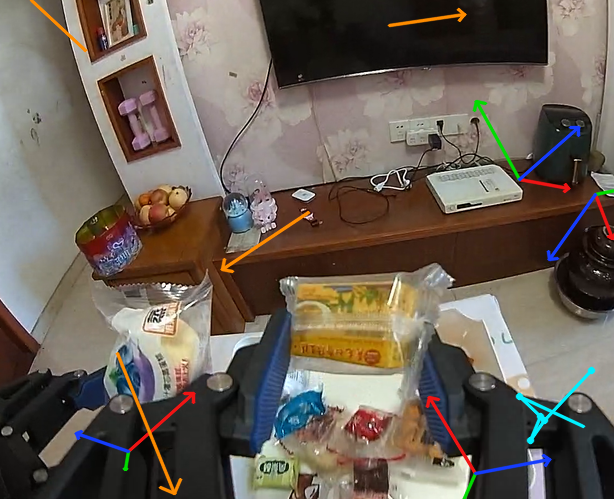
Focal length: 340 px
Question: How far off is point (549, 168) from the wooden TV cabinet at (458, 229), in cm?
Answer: 51.2

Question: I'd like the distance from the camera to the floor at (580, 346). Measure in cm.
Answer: 91.0

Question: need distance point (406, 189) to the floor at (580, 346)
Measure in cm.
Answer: 93.0

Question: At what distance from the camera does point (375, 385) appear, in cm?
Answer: 41.7

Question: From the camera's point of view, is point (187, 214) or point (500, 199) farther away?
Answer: point (187, 214)

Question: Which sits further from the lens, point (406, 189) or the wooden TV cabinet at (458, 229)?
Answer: point (406, 189)

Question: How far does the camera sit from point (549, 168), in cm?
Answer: 106.8

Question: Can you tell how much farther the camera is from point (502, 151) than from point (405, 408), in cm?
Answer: 91.6

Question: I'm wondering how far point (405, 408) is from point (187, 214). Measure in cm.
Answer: 114.0

